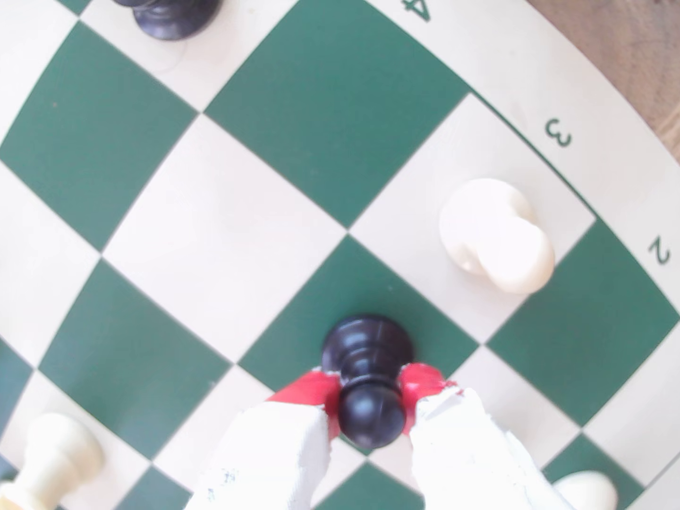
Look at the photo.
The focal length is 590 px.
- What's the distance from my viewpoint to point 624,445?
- It's roughly 126 mm from the lens.
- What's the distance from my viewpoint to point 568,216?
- It's roughly 112 mm from the lens.
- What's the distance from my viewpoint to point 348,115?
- It's roughly 108 mm from the lens.
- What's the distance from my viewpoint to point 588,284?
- It's roughly 115 mm from the lens.
